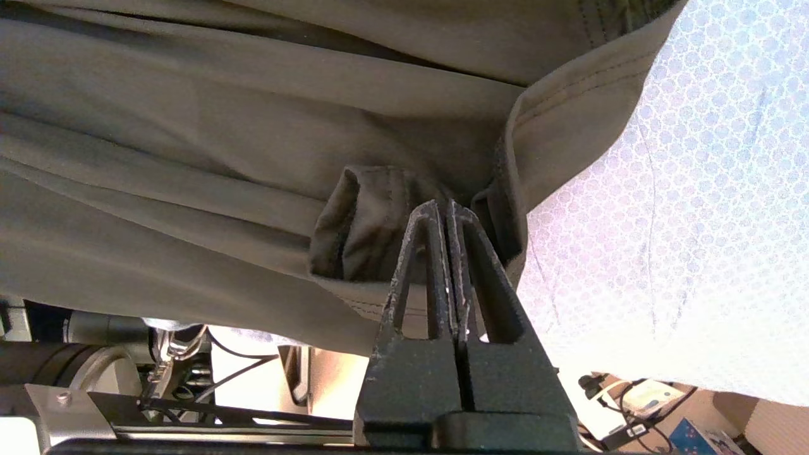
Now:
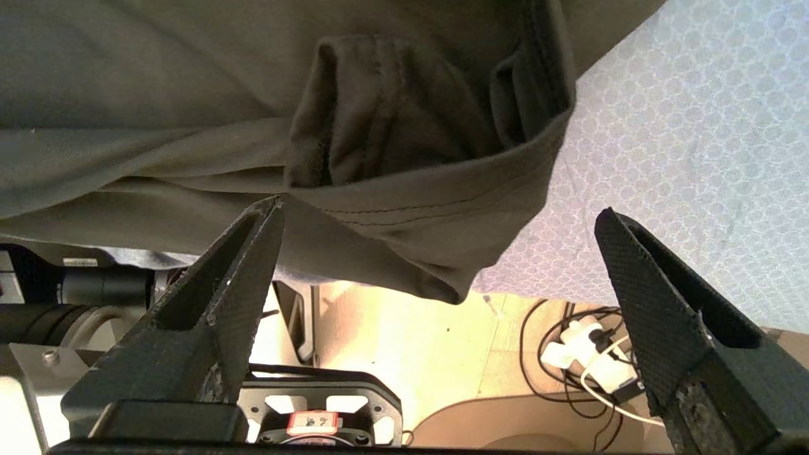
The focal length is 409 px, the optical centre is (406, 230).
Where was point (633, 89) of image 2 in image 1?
[591, 202]
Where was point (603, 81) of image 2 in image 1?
[566, 196]
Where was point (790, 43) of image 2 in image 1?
[713, 173]
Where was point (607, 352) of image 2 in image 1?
[596, 399]
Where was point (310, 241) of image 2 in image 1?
[319, 321]
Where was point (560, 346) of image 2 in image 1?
hidden
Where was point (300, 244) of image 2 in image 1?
[310, 323]
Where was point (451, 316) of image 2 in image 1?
hidden
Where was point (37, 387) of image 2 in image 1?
[51, 428]
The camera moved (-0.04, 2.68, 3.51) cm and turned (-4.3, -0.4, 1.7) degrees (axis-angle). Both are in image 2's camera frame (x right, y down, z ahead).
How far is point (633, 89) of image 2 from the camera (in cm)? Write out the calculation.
In image 1: (591, 202)
Lens distortion: small
With the camera's turn undone = (591, 202) rotated by (4.3, 0.4, -1.7) degrees = (595, 165)
Parallax in y = 165 - 89 = 76 px
Pixels from centre = 165 - 230 = -65 px
Depth = (focal length × move down - pixels from centre × move ahead) / parallax = (409 × 2.68 - (-65) × 3.51) / 76 = (1096.12 - (-228.15)) / 76 = 1324.27 / 76 = 17.4 cm
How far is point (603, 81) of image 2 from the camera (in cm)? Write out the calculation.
In image 1: (566, 196)
Lens distortion: small
With the camera's turn undone = (566, 196) rotated by (4.3, 0.4, -1.7) degrees = (569, 160)
Parallax in y = 160 - 81 = 79 px
Pixels from centre = 160 - 230 = -70 px
Depth = (focal length × move down - pixels from centre × move ahead) / parallax = (409 × 2.68 - (-70) × 3.51) / 79 = (1096.12 - (-245.7)) / 79 = 1341.82 / 79 = 17.0 cm
